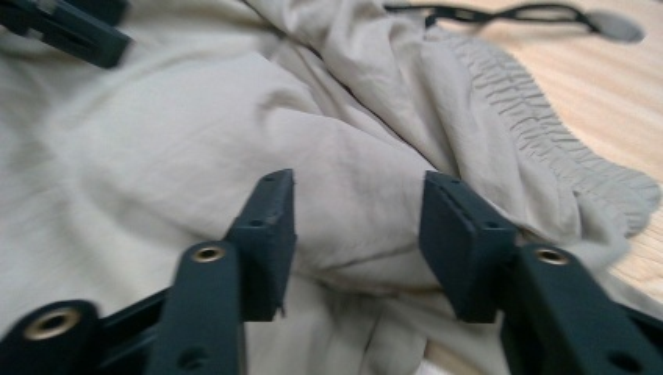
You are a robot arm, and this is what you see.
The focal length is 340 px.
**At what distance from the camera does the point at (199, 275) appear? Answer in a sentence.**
The depth of the point at (199, 275) is 0.063 m.

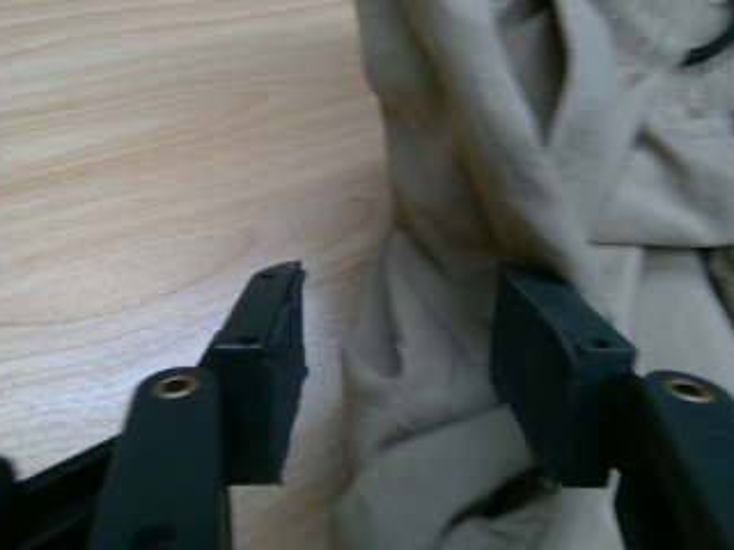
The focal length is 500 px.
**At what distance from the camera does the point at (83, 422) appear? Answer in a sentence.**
The depth of the point at (83, 422) is 0.132 m.

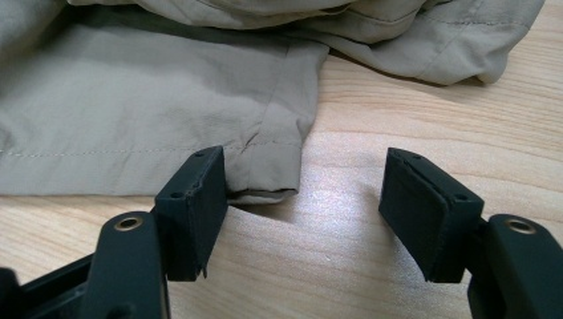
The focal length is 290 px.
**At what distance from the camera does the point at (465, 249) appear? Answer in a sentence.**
The depth of the point at (465, 249) is 0.067 m.

